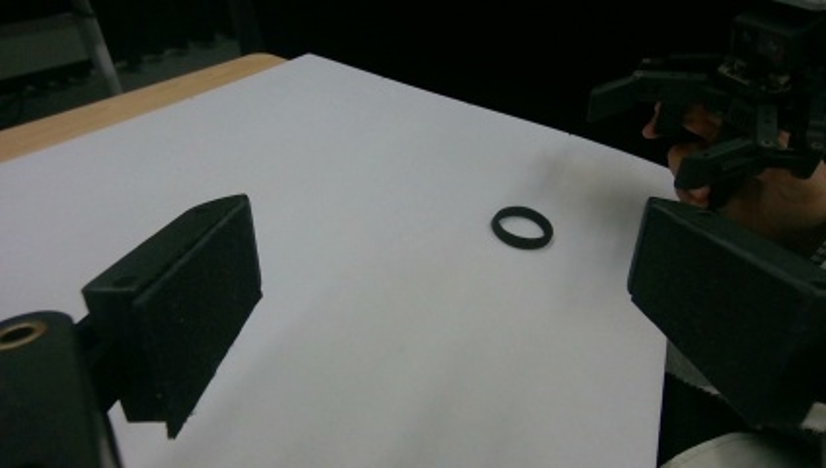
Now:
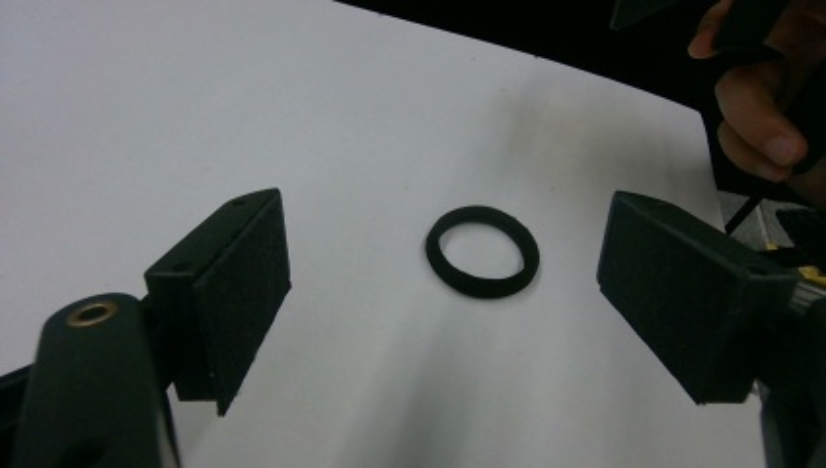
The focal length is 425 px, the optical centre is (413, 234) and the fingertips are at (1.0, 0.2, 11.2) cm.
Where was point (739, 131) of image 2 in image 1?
[680, 181]
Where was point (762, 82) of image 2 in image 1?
[691, 154]
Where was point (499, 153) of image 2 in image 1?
[536, 185]
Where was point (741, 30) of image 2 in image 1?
[667, 123]
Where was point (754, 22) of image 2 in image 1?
[672, 120]
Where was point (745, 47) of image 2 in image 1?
[675, 134]
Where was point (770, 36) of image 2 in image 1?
[690, 128]
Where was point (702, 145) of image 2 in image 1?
[671, 190]
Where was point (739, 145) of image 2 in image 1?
[681, 189]
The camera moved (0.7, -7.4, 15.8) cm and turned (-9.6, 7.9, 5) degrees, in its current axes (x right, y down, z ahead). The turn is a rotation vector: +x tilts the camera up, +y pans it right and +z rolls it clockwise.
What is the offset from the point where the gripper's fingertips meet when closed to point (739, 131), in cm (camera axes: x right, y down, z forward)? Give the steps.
Match in image 1: (680, 181)
Lens distortion: small
With the camera's turn undone = (680, 181) rotated by (9.6, -7.9, -5) degrees = (604, 93)
Parallax in x = 604 − 739 = -135 px
Pixels from centre = 604 − 413 = 191 px
Depth = (focal length × move right − pixels from centre × move ahead) / parallax = (425 × 0.7 − 191 × 15.8) / (-135) = (297.5 − 3017.8) / (-135) = -2720.3 / (-135) = 20.2 cm
Right of the camera ≈ 15.7 cm
Down from the camera ≈ -4.9 cm
From the fingertips = (right, down, depth) − fingertips = (15.7, -4.9, 20.2) − (1.0, 0.2, 11.2) = (14.7, -5.1, 9.0) cm
If I closed now, would that point be between the fingertips? no
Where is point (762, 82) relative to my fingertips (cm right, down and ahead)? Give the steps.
Match in image 1: (691, 154)
Lens distortion: small
With the camera's turn undone = (691, 154) rotated by (9.6, -7.9, -5) degrees = (614, 65)
Parallax in x = 614 − 762 = -148 px
Pixels from centre = 614 − 413 = 201 px
Depth = (focal length × move right − pixels from centre × move ahead) / parallax = (425 × 0.7 − 201 × 15.8) / (-148) = (297.5 − 3175.8) / (-148) = -2878.3 / (-148) = 19.4 cm
Right of the camera ≈ 16.1 cm
Down from the camera ≈ -7.0 cm
From the fingertips = (right, down, depth) − fingertips = (16.1, -7.0, 19.4) − (1.0, 0.2, 11.2) = (15.1, -7.2, 8.2) cm
If I closed now, would that point be between the fingertips? no
